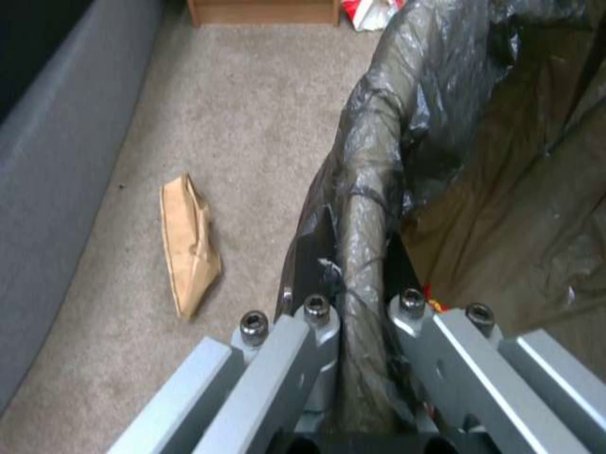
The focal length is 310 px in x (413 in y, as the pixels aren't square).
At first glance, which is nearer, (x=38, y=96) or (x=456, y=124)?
(x=456, y=124)

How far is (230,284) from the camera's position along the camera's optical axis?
0.537m

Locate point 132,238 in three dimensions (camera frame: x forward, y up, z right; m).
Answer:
(0.589, -0.010, -0.324)

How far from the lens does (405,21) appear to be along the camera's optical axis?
0.133 metres

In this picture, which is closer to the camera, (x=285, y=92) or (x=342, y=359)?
(x=342, y=359)

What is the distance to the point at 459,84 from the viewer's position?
0.470ft

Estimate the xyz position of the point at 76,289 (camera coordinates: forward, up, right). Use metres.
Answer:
(0.550, -0.078, -0.405)

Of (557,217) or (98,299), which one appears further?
(98,299)

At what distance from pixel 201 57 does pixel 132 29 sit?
16.1 cm

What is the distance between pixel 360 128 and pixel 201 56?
815 mm

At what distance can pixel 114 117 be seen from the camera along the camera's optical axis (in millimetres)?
656

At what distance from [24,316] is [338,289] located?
1.891 feet

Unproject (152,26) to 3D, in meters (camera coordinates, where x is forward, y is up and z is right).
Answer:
(0.810, 0.409, -0.396)

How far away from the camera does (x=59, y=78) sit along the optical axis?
1.640ft

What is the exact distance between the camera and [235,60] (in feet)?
2.619

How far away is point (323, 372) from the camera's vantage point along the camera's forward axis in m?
0.094

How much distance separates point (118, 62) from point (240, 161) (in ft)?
1.022

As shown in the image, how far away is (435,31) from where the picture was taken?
0.131 meters

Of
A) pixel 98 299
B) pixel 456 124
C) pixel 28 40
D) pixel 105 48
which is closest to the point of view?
pixel 456 124

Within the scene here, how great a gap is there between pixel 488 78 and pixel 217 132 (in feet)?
2.035

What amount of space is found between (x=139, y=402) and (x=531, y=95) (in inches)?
21.33

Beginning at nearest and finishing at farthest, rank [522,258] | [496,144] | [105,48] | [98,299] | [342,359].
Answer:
[342,359] → [496,144] → [522,258] → [98,299] → [105,48]

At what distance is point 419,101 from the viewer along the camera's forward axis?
131mm
